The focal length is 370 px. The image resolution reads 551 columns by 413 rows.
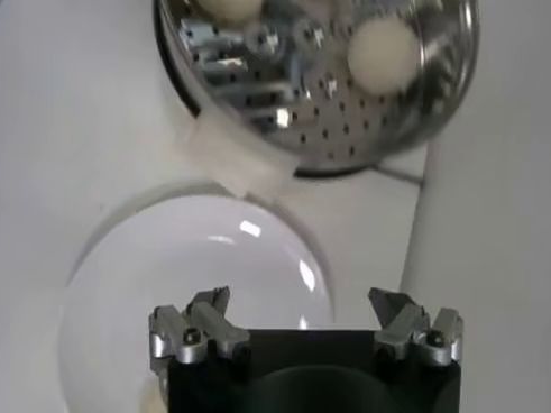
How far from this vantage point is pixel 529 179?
43.3 centimetres

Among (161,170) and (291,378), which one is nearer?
(291,378)

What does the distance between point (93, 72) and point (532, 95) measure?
1.817 feet

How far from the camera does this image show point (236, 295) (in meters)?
0.466

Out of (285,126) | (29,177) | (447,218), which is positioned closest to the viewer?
(285,126)

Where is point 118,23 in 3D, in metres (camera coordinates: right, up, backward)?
(-0.196, 0.228, -0.468)

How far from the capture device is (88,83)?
0.448 m

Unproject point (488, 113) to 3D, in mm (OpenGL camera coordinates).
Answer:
(313, 135, -537)

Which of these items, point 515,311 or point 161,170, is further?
point 161,170

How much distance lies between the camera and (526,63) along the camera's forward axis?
1.652 ft

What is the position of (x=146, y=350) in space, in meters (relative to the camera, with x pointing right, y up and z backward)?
(-0.149, -0.167, -0.430)

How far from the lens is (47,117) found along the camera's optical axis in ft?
1.415

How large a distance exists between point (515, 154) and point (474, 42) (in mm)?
185

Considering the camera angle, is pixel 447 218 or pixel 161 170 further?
pixel 447 218

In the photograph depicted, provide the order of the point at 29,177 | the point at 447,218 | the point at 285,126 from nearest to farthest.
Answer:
the point at 285,126
the point at 29,177
the point at 447,218

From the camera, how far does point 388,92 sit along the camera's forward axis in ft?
1.260

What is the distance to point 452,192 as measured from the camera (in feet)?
1.772

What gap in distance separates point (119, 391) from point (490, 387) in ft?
1.314

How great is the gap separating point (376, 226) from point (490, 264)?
0.512ft

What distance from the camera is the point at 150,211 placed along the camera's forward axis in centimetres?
43.2

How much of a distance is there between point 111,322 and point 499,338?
1.396 ft

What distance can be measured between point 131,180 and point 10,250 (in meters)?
0.146

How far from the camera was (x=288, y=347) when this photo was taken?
0.155 meters
